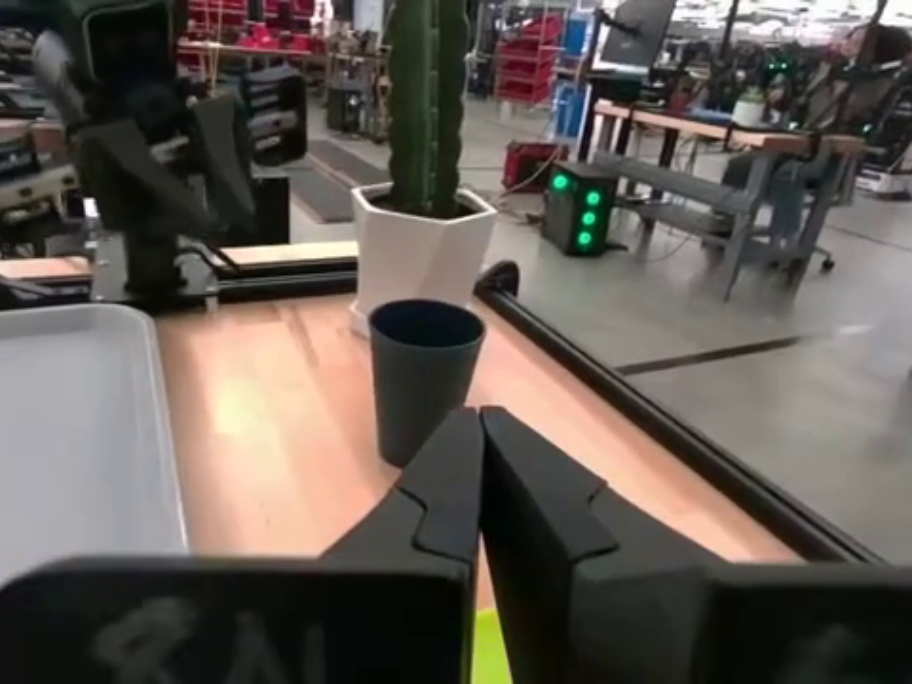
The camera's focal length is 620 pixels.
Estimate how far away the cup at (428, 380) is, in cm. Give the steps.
Real span ≈ 6.9 cm
Edge pixels: (373, 384), (471, 378)
Apparent span = sqrt((471 - 373)^2 + (384 - 378)^2) = 98 px
Distance from the camera = focal length * real span / apparent span = 620 * 6.9 / 98 = 43.7 cm
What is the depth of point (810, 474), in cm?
206.9
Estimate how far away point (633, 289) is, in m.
3.60
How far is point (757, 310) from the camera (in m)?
3.46
